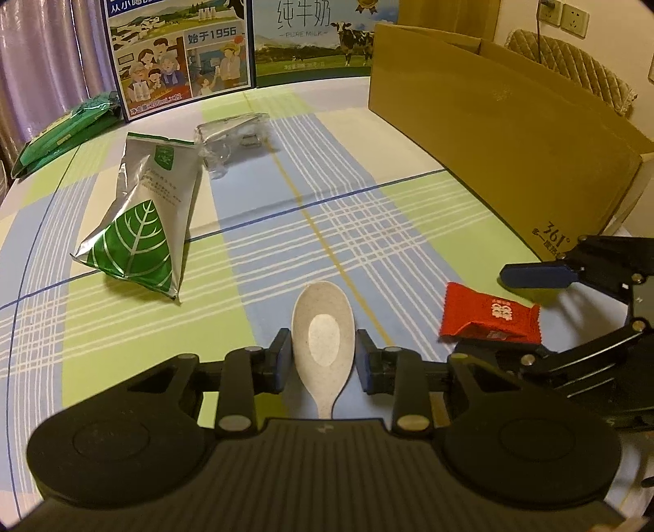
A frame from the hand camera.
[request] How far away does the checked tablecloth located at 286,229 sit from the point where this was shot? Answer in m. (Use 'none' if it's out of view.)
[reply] 0.232
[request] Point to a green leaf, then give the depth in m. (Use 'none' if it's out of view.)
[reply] 143,221, 0.183 metres
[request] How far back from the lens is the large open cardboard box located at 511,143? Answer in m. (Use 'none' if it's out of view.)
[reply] 0.206
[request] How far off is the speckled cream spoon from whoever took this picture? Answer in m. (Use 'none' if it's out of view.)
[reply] 0.158
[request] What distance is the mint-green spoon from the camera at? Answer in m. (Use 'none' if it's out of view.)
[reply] none
